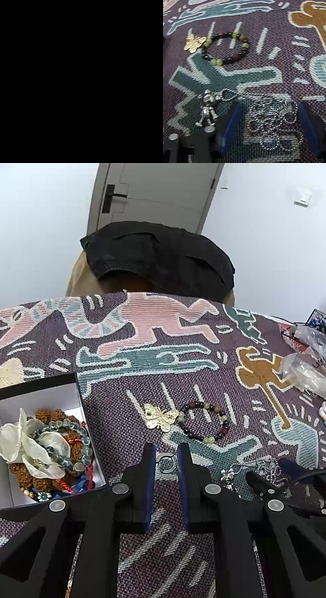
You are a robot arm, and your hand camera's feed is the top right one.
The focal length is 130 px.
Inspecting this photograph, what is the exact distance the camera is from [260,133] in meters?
0.112

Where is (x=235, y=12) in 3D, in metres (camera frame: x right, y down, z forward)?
(-0.022, -0.126, 0.215)

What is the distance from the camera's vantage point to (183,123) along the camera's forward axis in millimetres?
128

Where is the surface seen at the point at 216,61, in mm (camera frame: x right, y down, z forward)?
(-35, -25, 157)

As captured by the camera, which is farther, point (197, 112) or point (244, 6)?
point (244, 6)

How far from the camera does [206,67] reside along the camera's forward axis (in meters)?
0.161

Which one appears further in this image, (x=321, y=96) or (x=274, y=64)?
(x=274, y=64)

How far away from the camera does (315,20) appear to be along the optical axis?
0.179 meters

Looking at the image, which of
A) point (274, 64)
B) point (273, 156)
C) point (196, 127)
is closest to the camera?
point (273, 156)

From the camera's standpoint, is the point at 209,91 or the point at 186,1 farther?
the point at 186,1

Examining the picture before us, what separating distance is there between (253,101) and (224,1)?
243 mm

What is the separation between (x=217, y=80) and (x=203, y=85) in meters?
0.018

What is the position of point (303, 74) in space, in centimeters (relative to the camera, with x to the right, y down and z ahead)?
(6.7, -0.8, 13.4)

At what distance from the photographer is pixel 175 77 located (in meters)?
0.163

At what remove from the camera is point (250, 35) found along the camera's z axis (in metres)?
0.179

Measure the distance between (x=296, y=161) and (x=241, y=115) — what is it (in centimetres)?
6.8

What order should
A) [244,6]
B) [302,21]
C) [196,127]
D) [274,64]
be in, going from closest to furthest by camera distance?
[196,127]
[274,64]
[302,21]
[244,6]

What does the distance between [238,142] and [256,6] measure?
0.759ft

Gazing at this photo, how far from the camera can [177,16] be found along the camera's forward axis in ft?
0.859

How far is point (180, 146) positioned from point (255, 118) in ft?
0.241

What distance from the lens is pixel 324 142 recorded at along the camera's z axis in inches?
2.43

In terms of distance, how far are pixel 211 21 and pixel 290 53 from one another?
0.508 ft

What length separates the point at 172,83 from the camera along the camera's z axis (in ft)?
0.521
